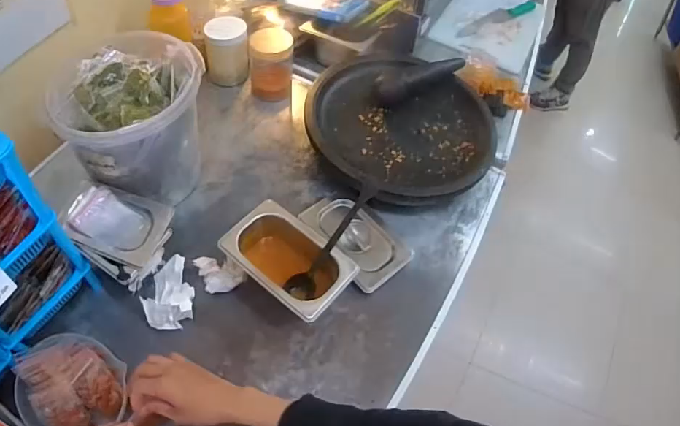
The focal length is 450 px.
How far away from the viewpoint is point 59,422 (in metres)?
0.484

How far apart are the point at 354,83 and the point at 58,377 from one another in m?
0.748

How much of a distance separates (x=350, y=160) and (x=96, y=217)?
0.438 m

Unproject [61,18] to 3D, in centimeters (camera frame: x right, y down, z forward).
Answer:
(-55.4, -38.0, 71.6)

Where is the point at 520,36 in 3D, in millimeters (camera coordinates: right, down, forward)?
(530, -474, 1140)

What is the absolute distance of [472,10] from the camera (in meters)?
1.177

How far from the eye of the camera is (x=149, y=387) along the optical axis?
45.8cm

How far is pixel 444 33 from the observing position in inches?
43.67

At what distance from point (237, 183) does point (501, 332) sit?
46.77 inches

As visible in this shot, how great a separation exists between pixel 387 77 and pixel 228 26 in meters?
0.347

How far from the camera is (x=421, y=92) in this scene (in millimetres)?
903

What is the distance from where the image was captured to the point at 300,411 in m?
0.452

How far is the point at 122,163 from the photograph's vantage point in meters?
0.605

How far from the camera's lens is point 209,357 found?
0.623 meters

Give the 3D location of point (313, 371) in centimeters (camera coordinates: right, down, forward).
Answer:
(-3.2, 23.2, 63.4)

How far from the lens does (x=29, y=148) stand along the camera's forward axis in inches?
30.87
